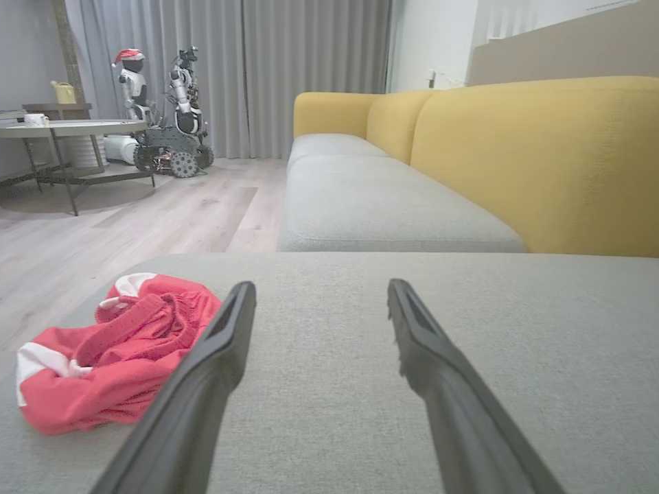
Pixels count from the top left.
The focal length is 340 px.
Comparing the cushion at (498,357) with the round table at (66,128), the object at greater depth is the round table.
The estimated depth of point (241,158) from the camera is 3.72 m.
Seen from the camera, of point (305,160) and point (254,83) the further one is point (254,83).
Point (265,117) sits 3.62 m from the camera.
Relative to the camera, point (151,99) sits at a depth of 3.45 m.
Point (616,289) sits 0.45 m from the camera.
